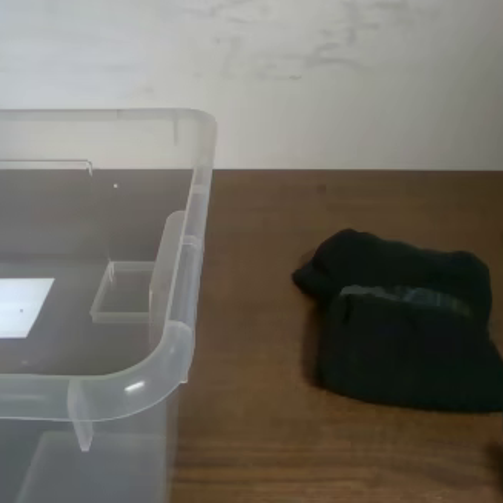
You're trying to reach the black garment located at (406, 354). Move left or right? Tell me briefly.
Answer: Pretty sure it's right.
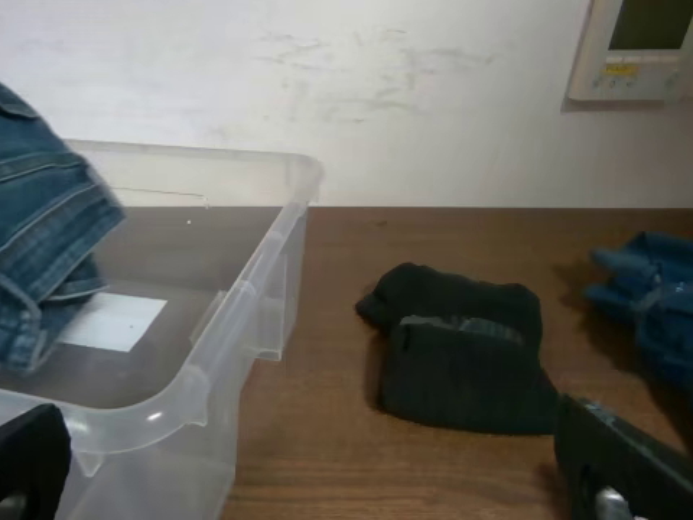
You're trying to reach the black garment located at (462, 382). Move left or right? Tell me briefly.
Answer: Pretty sure it's right.
